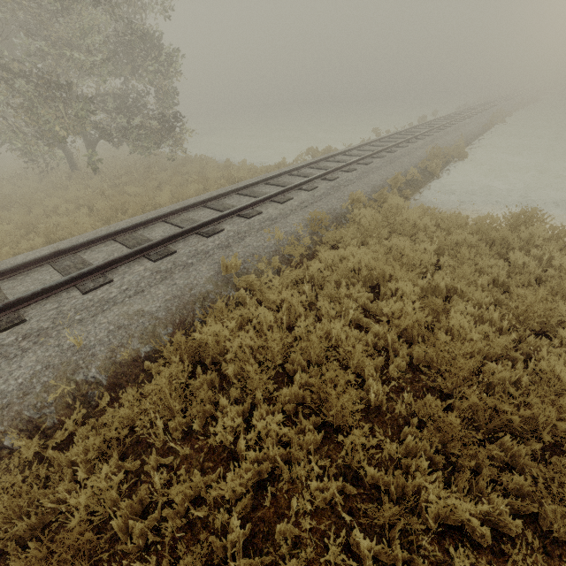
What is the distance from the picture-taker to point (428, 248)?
6301 mm

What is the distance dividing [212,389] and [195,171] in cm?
1321

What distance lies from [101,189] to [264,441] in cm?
1213

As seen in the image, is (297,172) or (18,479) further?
(297,172)

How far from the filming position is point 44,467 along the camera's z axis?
119 inches

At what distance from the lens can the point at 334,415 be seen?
3.21 m

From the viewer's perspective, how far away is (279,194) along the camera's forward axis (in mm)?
8992

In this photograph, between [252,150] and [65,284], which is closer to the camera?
[65,284]

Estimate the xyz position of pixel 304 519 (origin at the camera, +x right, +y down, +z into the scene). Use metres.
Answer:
(0.21, 2.33, 2.79)

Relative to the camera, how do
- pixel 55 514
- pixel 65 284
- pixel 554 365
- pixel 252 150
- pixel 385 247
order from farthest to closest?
pixel 252 150 → pixel 385 247 → pixel 65 284 → pixel 554 365 → pixel 55 514

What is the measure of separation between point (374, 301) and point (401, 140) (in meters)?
15.1

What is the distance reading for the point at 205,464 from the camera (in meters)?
3.27

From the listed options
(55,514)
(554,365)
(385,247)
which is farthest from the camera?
(385,247)

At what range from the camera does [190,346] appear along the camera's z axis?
4324 millimetres

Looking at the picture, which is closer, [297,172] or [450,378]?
[450,378]

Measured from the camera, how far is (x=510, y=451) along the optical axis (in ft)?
9.68

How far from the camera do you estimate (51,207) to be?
10.6 meters

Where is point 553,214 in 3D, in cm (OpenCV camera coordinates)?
(814, -206, 852)

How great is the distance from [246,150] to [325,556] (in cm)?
2392

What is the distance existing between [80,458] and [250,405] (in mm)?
1960

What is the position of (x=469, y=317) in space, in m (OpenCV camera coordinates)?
(3.02, 0.55, 4.59)

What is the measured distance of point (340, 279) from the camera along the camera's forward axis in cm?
584

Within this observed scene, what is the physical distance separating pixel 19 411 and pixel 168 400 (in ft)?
5.90
